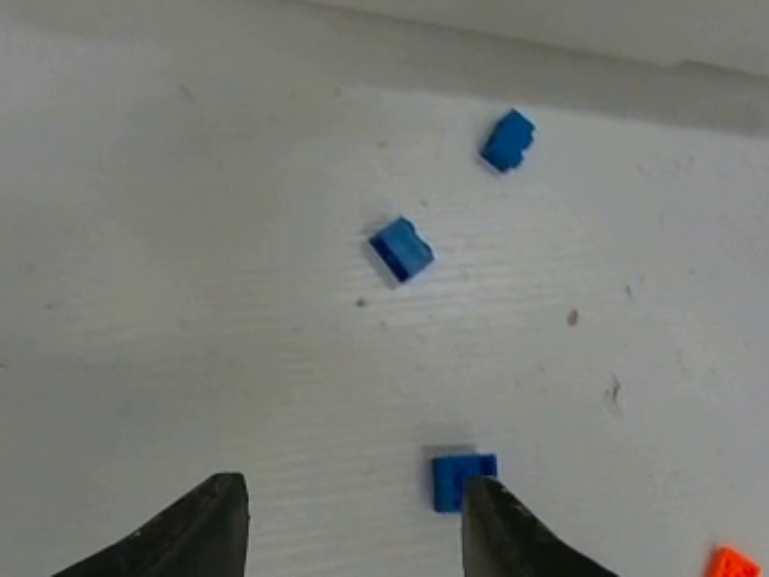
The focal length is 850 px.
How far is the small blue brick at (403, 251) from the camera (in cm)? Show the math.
Physical size ≈ 1.6 cm
Edges: (385, 228), (420, 272)
Size in the image = √((420 − 385)² + (272 − 228)²) = 56 px
Depth = focal length × physical size ÷ size in the image = 850 × 1.6 ÷ 56 = 24.3 cm
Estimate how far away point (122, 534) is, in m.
0.206
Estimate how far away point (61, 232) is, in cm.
20.9
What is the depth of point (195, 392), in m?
0.217
